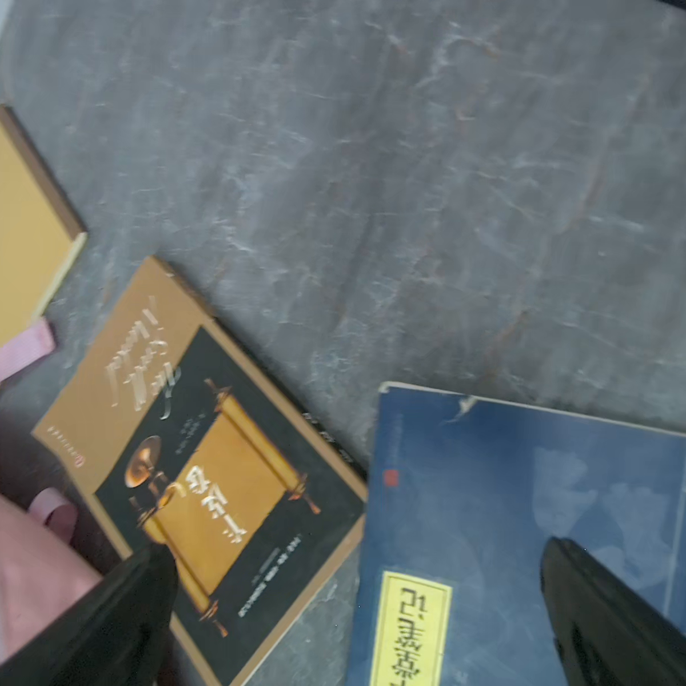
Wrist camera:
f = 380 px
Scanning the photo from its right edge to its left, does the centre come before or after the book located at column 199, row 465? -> before
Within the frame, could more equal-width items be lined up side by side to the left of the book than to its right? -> no
